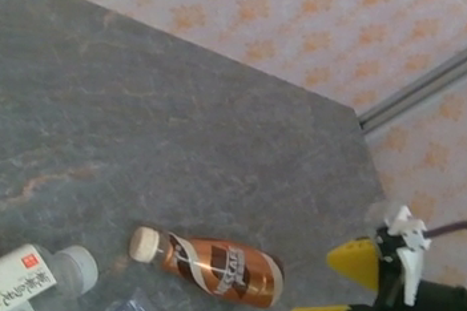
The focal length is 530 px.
Query: In the camera image, which way does the gripper travel when it goes straight from the bottle at (236, 273) over to the white label at (20, 275): right or left?
Result: Left.
Query: To stop the bottle at (236, 273) from being pushed sideways into the white label at (20, 275), which side of the bottle at (236, 273) should a stopper go on, right or left, as the camera sees it?
Result: Left.
